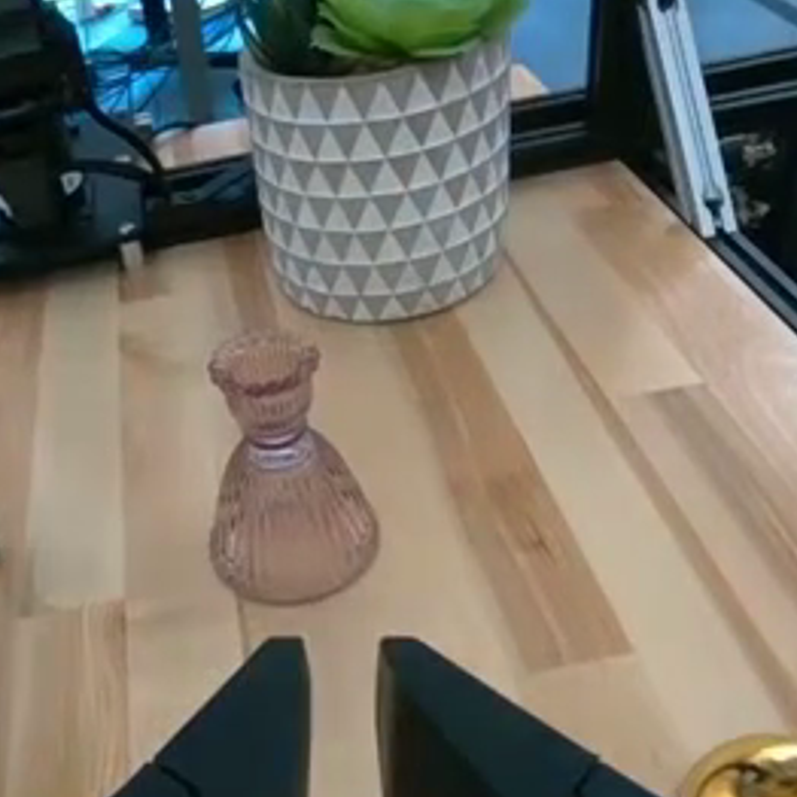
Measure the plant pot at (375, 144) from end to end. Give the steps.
Real span ≈ 12.4 cm
Opposite edges: (261, 191), (507, 177)
Apparent span = √((507 − 261)² + (191 − 177)²) = 246 px
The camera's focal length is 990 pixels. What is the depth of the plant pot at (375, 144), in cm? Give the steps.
Depth = focal length × real span / apparent span = 990 × 12.4 / 246 = 49.9 cm
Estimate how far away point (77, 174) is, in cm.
61.8
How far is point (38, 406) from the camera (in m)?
0.517
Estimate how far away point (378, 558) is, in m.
0.397
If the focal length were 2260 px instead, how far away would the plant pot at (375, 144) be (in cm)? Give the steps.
Depth = focal length × real span / apparent span = 2260 × 12.4 / 246 = 113.9 cm
